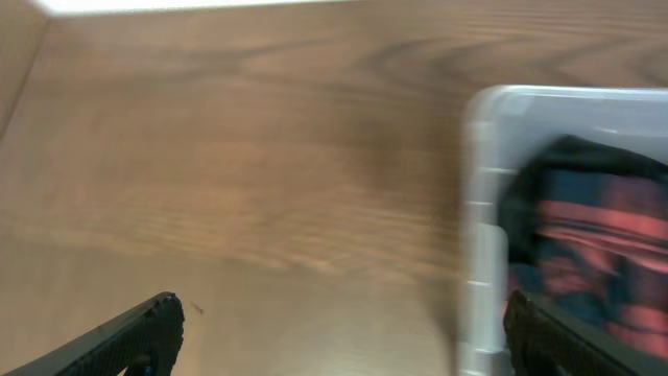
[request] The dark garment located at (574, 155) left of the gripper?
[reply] No.
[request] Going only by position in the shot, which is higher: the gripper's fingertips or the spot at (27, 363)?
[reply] The gripper's fingertips.
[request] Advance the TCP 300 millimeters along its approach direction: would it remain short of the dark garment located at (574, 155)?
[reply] No.
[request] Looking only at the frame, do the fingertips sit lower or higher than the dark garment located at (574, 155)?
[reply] Lower.
